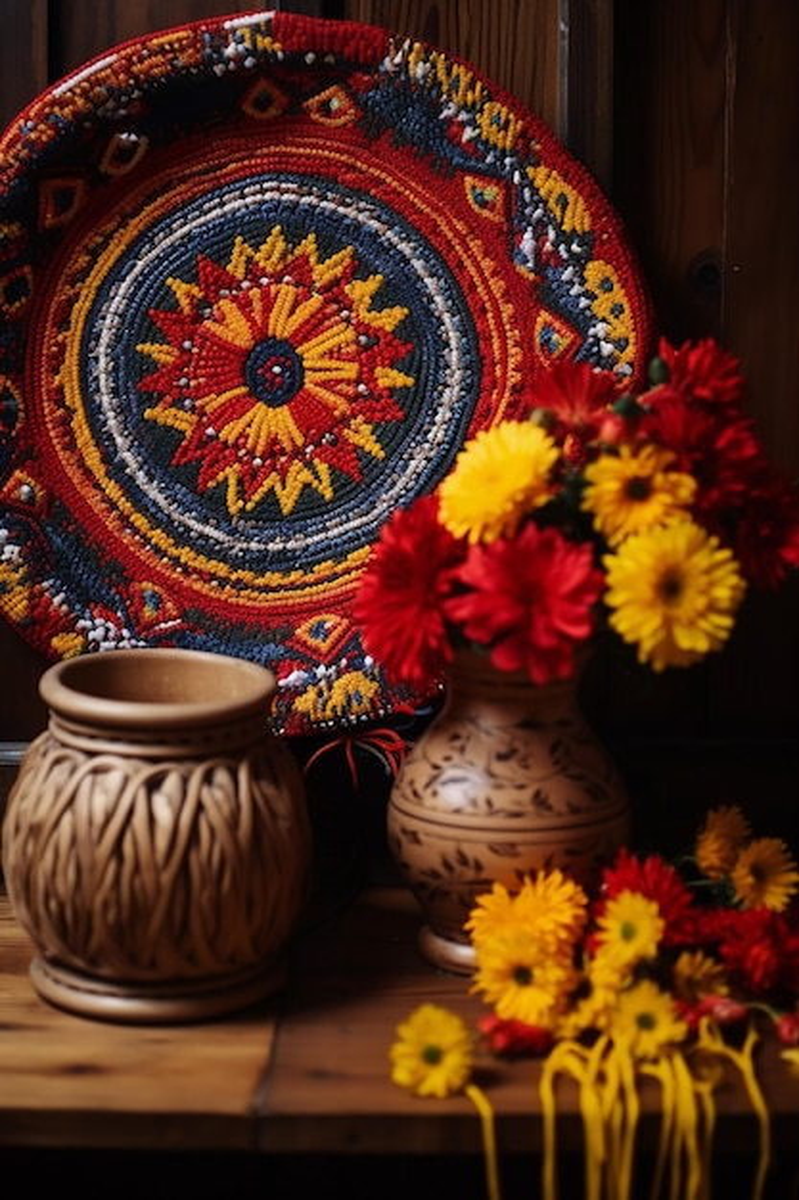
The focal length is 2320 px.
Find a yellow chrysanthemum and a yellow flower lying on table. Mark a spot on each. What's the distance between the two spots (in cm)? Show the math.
Yellow chrysanthemum: at (673, 593), depth ≈ 115.1 cm
Yellow flower lying on table: at (432, 1053), depth ≈ 113.2 cm
Offset across the image ≈ 25.4 cm
Depth offset = 115.1 − 113.2 = 1.9 cm
Straight-line distance = √(offset across the image² + depth offset²) = √(25.4² + 1.9²) = 25.5 cm
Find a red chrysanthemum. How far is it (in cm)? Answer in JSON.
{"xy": [409, 595], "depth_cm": 118.8}
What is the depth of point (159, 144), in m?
1.36
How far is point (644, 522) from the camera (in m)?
1.16
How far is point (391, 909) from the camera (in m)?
1.36
